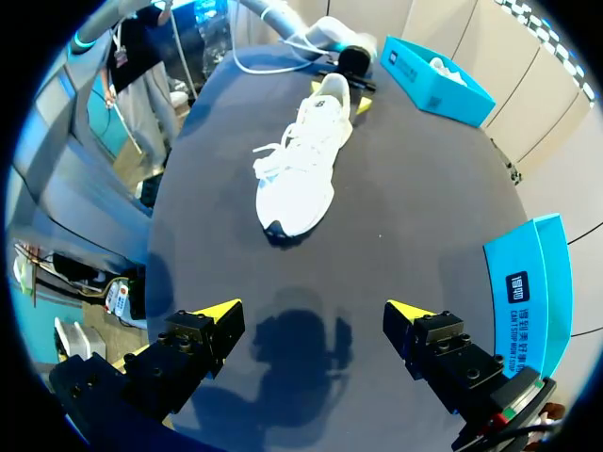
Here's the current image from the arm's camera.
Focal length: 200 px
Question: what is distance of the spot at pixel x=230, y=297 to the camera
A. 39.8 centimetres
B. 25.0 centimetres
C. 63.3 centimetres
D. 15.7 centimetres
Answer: B.

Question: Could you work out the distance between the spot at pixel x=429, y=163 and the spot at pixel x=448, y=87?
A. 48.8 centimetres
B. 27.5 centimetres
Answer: B.

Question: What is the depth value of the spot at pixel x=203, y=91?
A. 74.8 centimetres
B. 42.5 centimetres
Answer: B.

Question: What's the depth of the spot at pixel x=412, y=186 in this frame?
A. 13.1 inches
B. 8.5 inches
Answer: A.

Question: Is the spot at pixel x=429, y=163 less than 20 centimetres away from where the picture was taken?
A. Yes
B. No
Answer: B.

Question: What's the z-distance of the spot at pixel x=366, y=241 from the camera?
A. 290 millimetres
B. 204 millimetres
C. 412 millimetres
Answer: A.

